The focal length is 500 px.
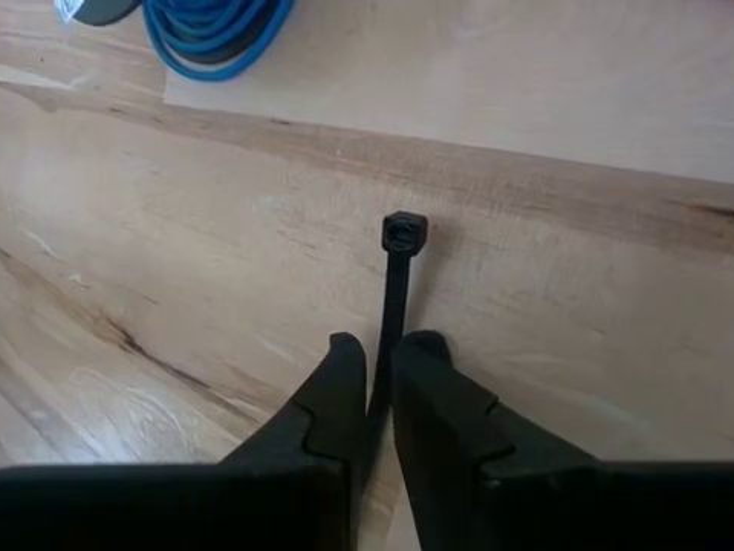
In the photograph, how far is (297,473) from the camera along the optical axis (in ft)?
0.113

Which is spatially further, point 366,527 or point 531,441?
point 366,527

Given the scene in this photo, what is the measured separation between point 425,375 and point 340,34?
0.064 meters

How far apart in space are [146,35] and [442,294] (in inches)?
4.00

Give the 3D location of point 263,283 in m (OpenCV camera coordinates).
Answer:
(-0.022, 0.002, 0.105)

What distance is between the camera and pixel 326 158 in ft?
0.307

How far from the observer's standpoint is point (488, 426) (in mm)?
67

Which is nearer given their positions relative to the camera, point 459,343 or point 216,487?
point 216,487

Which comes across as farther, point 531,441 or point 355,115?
point 355,115

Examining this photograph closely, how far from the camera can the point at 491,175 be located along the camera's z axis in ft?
0.253

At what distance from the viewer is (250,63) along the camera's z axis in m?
0.103

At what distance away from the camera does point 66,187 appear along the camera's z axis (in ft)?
0.482

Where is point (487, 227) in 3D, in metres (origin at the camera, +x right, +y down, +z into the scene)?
(0.018, -0.007, 0.078)

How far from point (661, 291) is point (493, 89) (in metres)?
0.037

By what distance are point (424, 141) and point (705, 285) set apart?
0.146 ft

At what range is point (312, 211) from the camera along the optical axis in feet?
0.316

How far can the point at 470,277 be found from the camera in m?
0.080
